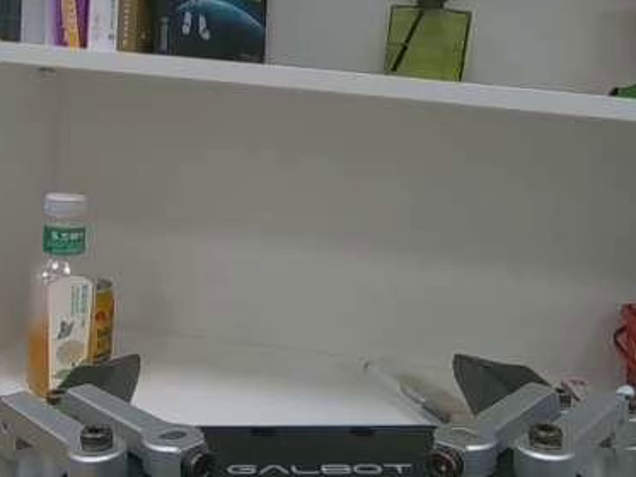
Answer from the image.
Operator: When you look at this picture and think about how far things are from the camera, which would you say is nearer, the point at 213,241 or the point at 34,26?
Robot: The point at 34,26 is closer.
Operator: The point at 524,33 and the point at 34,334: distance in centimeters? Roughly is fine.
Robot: Close to 60 centimetres.
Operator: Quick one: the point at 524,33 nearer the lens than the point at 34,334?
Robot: No.
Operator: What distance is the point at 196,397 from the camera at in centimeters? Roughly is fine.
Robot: Its depth is about 69 centimetres.
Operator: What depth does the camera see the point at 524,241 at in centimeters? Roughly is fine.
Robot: Somewhere near 81 centimetres.
